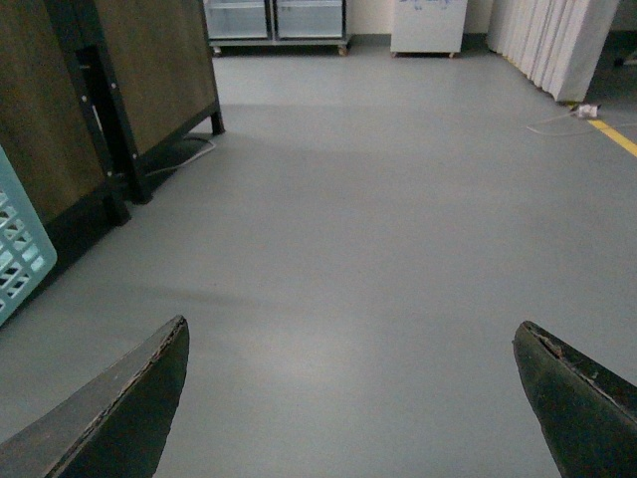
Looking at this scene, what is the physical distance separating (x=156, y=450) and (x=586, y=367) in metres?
0.090

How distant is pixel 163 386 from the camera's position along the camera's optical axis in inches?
3.31

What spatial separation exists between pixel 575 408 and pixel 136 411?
0.283 ft

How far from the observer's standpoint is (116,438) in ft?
0.228

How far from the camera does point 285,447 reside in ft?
1.949

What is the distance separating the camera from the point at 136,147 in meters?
1.149

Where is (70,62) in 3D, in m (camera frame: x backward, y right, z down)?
(-0.911, -0.577, -0.422)

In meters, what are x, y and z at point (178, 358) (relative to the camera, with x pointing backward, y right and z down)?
(-0.091, -0.032, 0.026)

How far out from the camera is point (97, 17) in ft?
3.188

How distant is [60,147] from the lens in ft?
2.926

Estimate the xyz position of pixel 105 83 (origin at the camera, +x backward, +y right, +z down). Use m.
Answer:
(-1.008, -0.548, -0.413)

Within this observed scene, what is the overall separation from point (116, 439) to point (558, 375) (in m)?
0.088

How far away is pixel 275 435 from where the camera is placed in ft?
2.001

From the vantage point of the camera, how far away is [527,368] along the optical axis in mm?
95

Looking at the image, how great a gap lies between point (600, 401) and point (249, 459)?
605 millimetres

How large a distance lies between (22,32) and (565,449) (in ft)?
3.535

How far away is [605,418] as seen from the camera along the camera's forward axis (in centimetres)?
7.2
